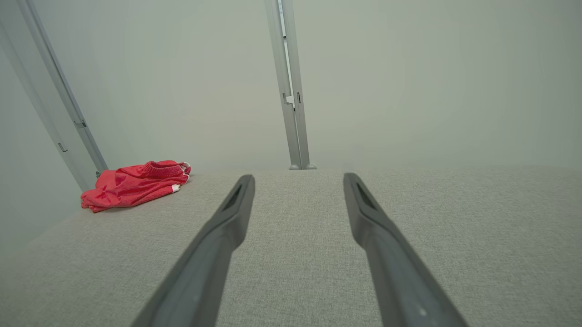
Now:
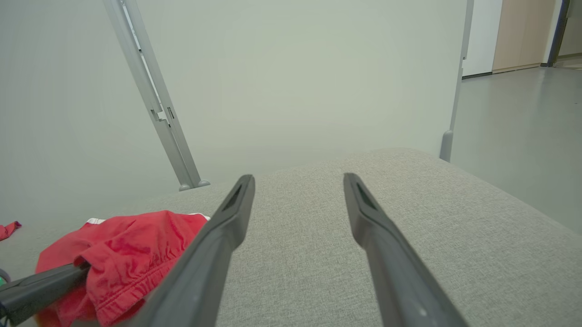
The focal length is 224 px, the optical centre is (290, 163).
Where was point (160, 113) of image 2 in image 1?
[288, 97]
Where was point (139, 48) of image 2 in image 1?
[284, 35]
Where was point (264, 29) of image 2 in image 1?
[411, 18]
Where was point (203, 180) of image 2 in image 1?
[311, 164]
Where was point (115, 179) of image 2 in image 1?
[241, 149]
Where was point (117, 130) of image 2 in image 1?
[251, 107]
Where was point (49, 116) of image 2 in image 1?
[204, 89]
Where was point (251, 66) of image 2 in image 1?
[387, 57]
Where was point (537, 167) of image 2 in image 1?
out of view
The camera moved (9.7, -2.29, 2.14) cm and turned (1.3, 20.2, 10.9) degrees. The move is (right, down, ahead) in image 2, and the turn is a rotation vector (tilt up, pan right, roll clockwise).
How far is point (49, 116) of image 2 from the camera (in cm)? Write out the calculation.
In image 1: (204, 89)
Lens distortion: too large to triangulate
Depth by eye ~ 62.6 cm
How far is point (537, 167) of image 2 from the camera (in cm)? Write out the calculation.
In image 1: out of view, so can't triangulate
Depth by eye ~ 128.7 cm
